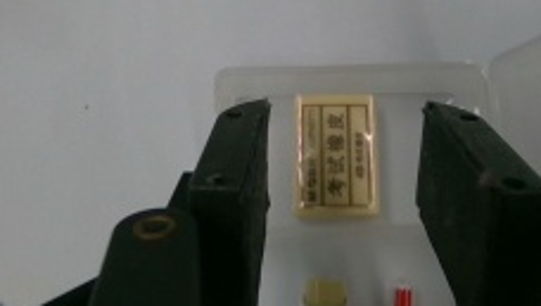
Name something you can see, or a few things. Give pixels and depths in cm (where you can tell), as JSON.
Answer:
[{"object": "clear plastic box", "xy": [349, 77]}, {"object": "eraser", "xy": [338, 153], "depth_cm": 13.5}]

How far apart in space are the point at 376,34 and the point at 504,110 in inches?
1.75

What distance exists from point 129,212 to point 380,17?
0.10m

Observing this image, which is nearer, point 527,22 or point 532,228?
point 532,228

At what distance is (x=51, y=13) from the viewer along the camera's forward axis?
0.545 feet

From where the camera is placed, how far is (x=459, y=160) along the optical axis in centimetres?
7.7

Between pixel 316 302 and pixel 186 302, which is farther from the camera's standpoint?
pixel 316 302

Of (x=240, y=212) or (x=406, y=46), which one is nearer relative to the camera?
(x=240, y=212)

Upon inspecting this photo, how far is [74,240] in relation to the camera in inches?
5.93

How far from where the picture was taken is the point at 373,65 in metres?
0.15

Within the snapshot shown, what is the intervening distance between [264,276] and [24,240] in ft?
0.23

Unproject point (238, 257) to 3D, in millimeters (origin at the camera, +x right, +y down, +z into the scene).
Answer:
(-4, 15, 75)

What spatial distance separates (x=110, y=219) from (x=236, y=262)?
8.7 cm

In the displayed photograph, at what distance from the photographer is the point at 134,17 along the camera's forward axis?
6.44 inches

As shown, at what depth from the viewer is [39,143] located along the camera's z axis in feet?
0.52

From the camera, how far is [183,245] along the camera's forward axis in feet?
0.22

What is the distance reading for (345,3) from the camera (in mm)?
159

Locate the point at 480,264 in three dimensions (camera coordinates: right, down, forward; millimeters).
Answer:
(29, 15, 70)
